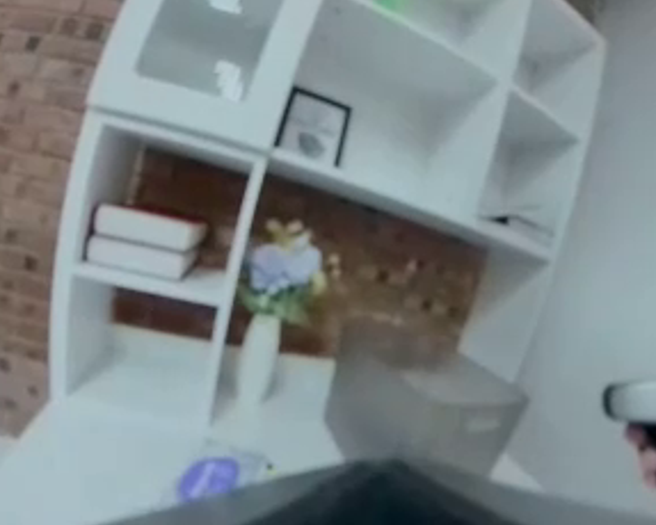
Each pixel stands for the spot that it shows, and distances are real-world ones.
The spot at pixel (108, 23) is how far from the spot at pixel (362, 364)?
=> 99.5 cm
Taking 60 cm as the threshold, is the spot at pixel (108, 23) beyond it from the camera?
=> Yep
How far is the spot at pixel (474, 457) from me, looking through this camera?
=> 47.2 cm
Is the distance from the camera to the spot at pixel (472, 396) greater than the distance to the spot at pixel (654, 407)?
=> Yep
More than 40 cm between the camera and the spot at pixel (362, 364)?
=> Yep
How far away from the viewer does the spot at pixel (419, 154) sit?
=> 86.4 cm
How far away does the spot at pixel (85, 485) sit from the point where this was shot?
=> 37.9 cm
